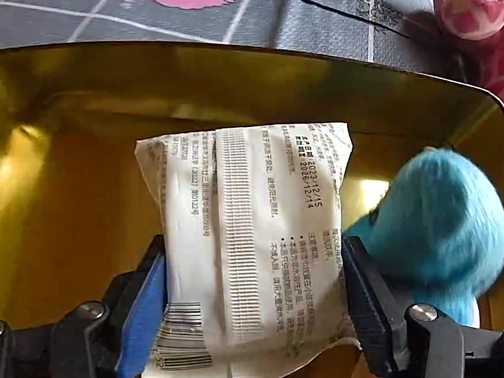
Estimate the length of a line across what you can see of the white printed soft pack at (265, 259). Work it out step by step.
Physical size ≈ 5.5 cm
Edge pixels: (166, 260), (341, 259)
Size in the image = sqrt((341 - 166)^2 + (260 - 259)^2) = 175 px
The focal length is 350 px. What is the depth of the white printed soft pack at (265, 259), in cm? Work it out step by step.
Distance = focal length * physical size / size in the image = 350 * 5.5 / 175 = 11.0 cm
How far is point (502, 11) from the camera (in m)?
0.152
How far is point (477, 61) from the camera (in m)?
0.243
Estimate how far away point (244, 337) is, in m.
0.097
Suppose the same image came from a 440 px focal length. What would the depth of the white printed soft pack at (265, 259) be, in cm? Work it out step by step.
Distance = focal length * physical size / size in the image = 440 * 5.5 / 175 = 13.8 cm
